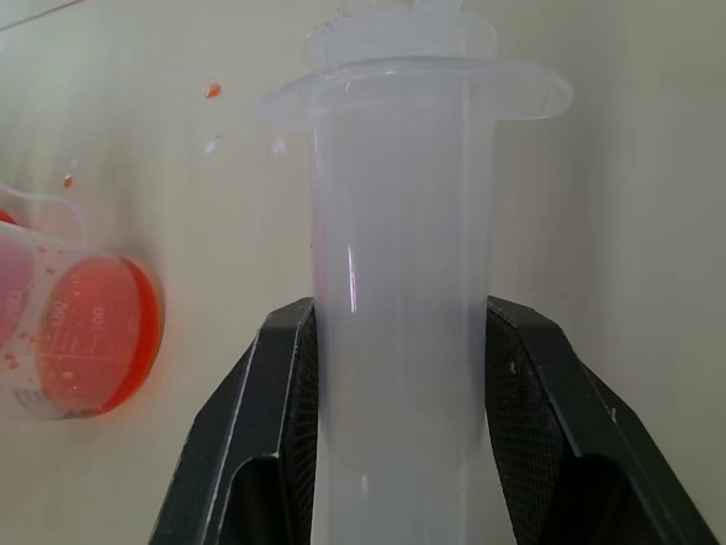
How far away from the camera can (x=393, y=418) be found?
82 mm

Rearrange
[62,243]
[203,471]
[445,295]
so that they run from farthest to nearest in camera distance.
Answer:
[62,243]
[445,295]
[203,471]

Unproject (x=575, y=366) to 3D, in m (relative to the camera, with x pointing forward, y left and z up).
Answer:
(0.067, -0.029, -0.013)

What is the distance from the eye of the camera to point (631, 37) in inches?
5.00

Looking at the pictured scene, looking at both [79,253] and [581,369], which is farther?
[79,253]

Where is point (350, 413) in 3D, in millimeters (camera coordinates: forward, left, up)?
(85, 2, -25)

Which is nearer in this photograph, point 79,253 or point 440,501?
point 440,501

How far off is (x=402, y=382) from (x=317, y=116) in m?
0.049

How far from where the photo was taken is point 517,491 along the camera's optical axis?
0.231 ft

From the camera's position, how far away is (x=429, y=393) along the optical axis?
82mm

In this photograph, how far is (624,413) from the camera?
62mm

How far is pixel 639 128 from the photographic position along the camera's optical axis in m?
0.122

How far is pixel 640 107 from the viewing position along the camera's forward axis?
0.402 ft

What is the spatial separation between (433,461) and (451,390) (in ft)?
0.042

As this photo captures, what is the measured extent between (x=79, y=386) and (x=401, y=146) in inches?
6.15

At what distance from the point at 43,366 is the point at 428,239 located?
0.150m

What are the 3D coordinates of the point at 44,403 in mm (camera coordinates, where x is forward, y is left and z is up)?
(170, 114, -47)

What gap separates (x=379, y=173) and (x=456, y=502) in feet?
0.193

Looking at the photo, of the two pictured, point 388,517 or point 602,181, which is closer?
point 388,517

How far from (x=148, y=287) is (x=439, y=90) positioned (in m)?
0.152

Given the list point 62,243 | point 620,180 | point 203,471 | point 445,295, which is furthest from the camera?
point 62,243

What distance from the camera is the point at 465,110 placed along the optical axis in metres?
0.081

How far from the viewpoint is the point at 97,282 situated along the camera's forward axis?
7.03 inches
